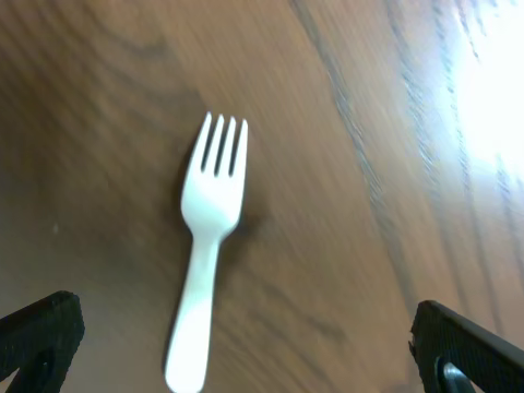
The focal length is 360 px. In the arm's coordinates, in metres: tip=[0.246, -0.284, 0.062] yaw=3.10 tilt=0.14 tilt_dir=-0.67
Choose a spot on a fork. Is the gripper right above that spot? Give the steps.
Fork: at (215, 181)
Going straight down, the gripper lands at: (264, 213)
Gap right in the picture ≈ -0.021 m
Gap up in the picture ≈ 0.018 m
Picture right, in the arm's axes = (cos(yaw), sin(yaw)) = (cos(3.10), sin(3.10)) = (-0.999, 0.042)
Picture up, in the arm's axes = (-sin(yaw), cos(yaw)) = (-0.042, -0.999)
Move = gap right × picture right + gap up × picture up = -0.021 × (-0.999, 0.042) + 0.018 × (-0.042, -0.999) = (0.020, -0.019) m
Goal = tip + move = (0.246, -0.284) + (0.020, -0.019) = (0.266, -0.303) m
Distance to move = √(0.020² + (-0.019)²) = 0.028 m
Lined up (within 0.02 m)? 0.028 ≥ 0.02, so no
